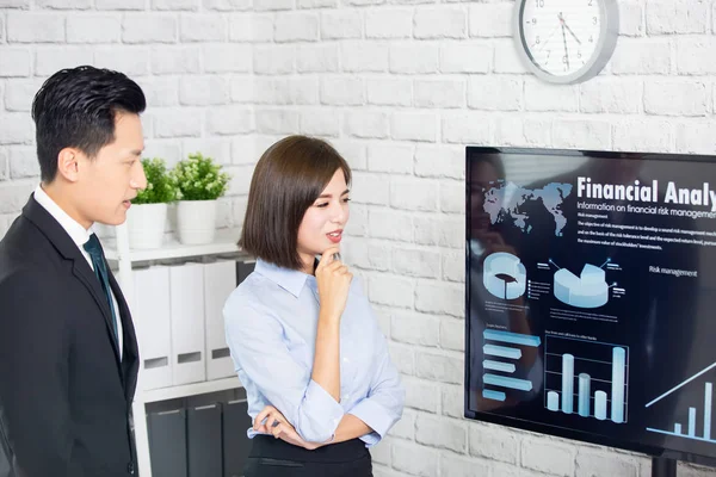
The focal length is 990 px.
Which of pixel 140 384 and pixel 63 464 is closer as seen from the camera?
pixel 63 464

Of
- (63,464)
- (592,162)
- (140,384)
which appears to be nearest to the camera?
(63,464)

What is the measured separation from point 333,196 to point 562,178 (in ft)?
1.68

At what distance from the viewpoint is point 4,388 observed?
66.2 inches

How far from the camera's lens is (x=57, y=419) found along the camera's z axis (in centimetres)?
170

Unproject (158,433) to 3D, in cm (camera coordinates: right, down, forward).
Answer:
(-61, 60, 304)

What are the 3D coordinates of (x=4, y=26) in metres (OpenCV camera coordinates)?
(-1.05, -0.63, 2.95)

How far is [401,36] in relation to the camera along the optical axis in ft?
9.85

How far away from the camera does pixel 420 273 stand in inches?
118

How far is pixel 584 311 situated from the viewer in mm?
2152

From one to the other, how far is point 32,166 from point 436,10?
4.27 ft

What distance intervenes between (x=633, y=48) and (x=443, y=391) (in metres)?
1.16

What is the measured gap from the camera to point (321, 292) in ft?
7.27

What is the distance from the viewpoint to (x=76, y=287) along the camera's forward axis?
179 centimetres

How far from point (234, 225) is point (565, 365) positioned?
5.34 feet

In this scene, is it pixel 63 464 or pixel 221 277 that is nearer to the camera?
pixel 63 464

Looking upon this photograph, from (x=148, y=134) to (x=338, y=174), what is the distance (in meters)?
1.22

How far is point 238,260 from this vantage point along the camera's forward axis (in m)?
3.22

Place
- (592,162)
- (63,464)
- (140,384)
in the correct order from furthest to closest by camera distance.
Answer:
(140,384)
(592,162)
(63,464)

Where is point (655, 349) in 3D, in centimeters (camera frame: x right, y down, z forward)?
(62, 23, 206)

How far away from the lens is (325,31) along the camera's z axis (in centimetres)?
325

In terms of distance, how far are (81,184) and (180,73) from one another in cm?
157

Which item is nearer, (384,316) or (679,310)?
(679,310)
